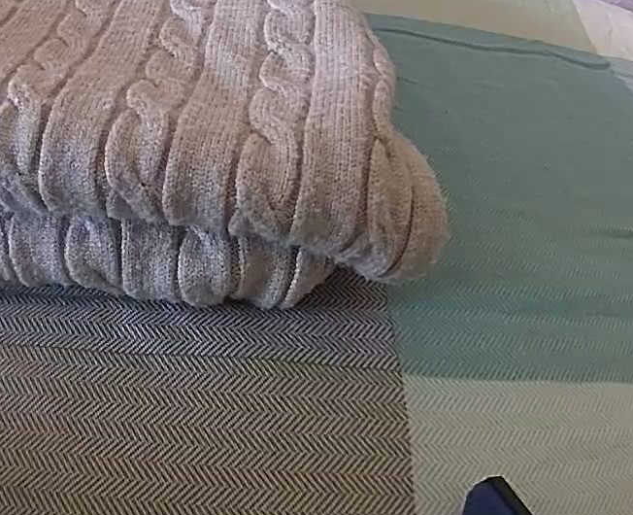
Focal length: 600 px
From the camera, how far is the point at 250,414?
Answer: Measured from the camera, the point at 250,414 is 4.9 inches away.
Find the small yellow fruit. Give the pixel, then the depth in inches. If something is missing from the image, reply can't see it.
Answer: can't see it
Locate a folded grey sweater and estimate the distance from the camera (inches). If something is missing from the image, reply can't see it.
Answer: 62,117, 4.5 inches
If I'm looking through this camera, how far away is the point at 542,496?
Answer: The point at 542,496 appears at a camera distance of 4.7 inches.
